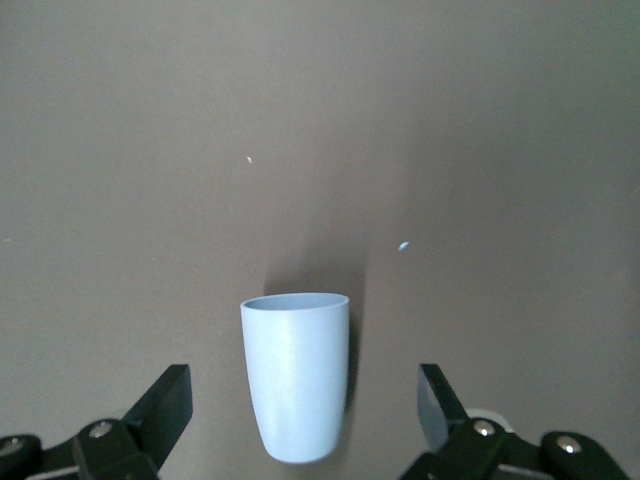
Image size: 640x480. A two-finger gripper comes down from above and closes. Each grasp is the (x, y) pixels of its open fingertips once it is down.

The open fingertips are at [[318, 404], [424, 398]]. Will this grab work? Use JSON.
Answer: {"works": false, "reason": "finger_hits_object"}

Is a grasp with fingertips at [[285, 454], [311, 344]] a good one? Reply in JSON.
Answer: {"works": false, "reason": "too_narrow"}

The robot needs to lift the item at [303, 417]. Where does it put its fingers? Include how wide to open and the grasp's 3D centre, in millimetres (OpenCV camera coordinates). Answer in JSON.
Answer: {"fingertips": [[243, 403], [353, 393]], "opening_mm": 79, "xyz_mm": [-17, 114, 280]}

